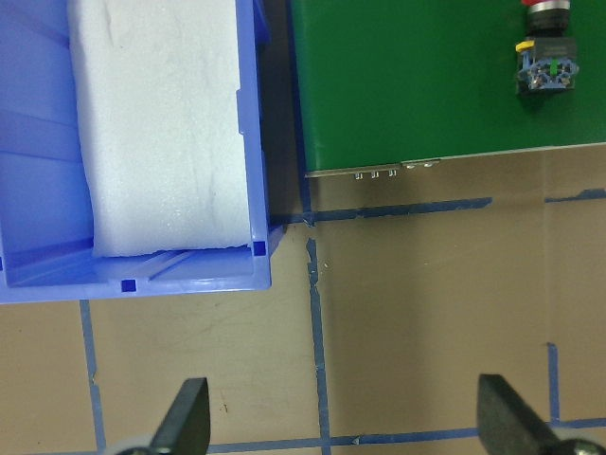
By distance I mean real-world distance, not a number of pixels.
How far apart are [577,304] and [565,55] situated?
9.76 inches

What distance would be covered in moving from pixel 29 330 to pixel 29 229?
17.4 cm

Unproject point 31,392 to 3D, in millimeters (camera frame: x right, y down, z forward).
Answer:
(-291, 174, 465)

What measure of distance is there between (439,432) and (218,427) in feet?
0.765

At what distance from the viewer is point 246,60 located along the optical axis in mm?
295

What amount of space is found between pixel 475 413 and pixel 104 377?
0.385 metres

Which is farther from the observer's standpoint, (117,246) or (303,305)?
(303,305)

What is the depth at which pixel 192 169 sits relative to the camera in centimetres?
40.8

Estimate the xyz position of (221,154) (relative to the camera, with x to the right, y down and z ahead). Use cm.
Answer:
(-7.8, -7.0, 40.7)

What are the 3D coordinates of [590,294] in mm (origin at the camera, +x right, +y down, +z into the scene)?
(289, 66, 444)

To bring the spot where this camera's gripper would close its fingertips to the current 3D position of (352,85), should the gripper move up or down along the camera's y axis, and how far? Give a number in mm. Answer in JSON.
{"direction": "up", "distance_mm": 175}

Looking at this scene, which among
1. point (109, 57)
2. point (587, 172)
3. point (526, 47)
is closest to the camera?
point (526, 47)

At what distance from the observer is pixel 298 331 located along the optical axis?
453mm

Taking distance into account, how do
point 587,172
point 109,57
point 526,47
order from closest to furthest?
point 526,47, point 109,57, point 587,172

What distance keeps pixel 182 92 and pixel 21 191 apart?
0.518 feet

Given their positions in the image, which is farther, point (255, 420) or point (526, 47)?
point (255, 420)

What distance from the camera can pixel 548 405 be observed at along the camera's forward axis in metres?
0.455

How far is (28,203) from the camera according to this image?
342mm

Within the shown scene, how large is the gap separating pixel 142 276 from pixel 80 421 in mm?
259

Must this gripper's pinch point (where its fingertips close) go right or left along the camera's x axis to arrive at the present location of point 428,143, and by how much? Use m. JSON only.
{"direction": "right", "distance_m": 0.089}

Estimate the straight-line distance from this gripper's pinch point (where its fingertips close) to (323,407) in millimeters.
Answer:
326

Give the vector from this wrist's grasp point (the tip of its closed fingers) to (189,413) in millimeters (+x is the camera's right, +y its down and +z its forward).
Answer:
(-45, -5, -36)

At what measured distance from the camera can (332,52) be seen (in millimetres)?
358

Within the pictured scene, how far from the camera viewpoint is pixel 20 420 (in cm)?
46.9

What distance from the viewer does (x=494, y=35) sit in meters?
0.353

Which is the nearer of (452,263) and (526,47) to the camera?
(526,47)

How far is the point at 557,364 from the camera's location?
45.1 cm
